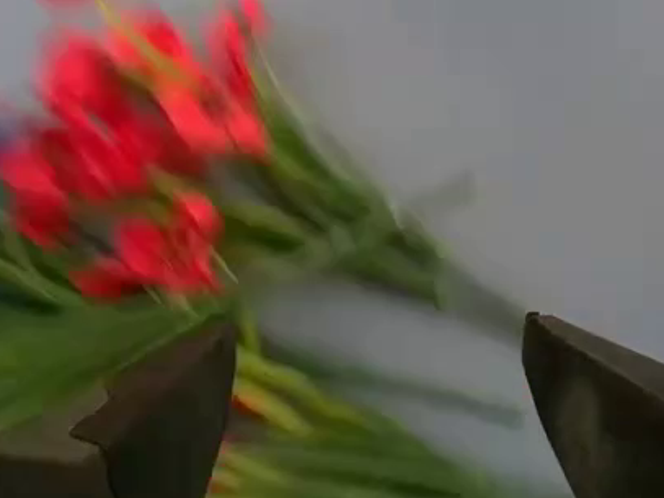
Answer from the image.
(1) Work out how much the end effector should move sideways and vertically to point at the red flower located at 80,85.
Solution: left 10.9 centimetres, up 4.3 centimetres
